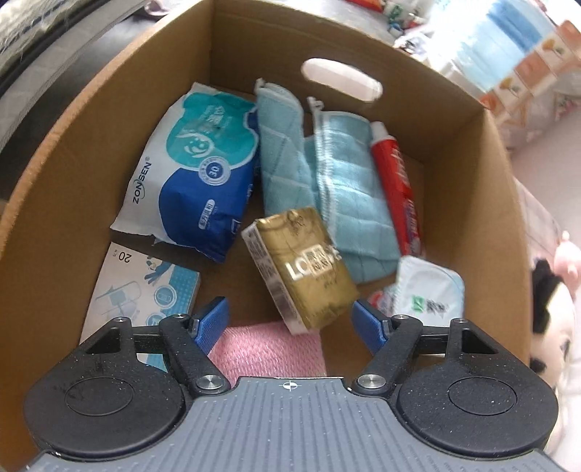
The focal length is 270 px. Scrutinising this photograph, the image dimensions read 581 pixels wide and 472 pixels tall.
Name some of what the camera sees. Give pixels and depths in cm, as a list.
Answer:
- pink cloth (268, 348): 15.1 cm
- gold tissue pack (301, 264): 15.8 cm
- white wipes pack (429, 286): 16.0 cm
- blue wipes pack (196, 181): 15.6 cm
- cardboard box (90, 153): 10.6 cm
- blue-and-white carton (142, 294): 15.0 cm

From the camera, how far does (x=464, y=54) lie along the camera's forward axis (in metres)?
0.567

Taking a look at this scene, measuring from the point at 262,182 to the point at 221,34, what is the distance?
146 millimetres

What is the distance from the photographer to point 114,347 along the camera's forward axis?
74 millimetres

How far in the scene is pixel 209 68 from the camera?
0.708 feet

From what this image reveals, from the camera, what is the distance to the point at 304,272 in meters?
0.157

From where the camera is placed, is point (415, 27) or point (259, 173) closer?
point (259, 173)

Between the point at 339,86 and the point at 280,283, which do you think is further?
the point at 339,86

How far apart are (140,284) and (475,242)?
9.38 inches

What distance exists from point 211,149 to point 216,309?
10.5 cm

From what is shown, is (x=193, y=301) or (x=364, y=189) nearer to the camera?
(x=193, y=301)

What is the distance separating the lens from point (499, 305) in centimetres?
13.6

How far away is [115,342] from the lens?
7.5cm

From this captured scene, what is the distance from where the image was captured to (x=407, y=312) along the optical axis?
151 mm

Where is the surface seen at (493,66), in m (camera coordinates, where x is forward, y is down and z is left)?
(0.512, -0.512, -0.599)

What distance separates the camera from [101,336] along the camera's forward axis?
7.3 centimetres

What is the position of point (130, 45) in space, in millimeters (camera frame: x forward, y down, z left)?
(105, -110, 91)
